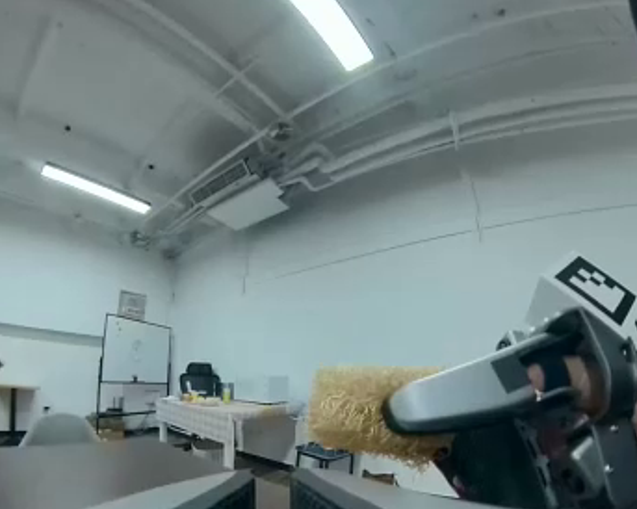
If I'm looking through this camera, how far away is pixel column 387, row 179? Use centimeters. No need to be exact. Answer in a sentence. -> Seen from the camera, pixel column 387, row 179 lies at a depth of 294 cm.
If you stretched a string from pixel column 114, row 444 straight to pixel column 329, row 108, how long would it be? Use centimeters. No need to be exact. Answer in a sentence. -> The real-world distance between pixel column 114, row 444 and pixel column 329, row 108 is approximately 310 cm.
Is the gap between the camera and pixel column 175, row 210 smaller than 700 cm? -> Yes.
